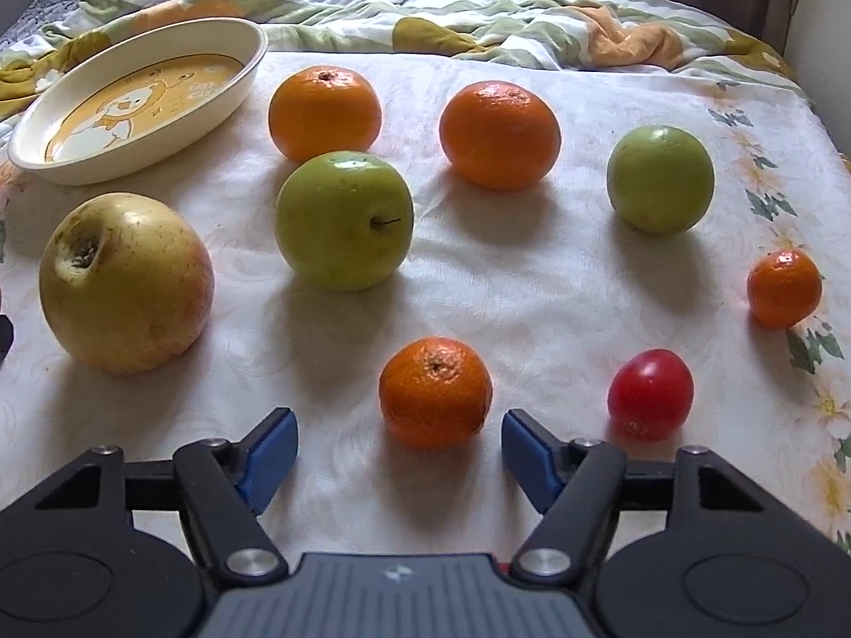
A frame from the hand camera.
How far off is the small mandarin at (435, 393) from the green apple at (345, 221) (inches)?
About 2.6 inches.

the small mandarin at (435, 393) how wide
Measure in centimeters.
About 3.5 centimeters.

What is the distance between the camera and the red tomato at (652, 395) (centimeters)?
About 14.2 centimeters.

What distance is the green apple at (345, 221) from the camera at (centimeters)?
About 16.8 centimeters.

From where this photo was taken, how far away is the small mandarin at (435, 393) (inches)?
About 5.6 inches.

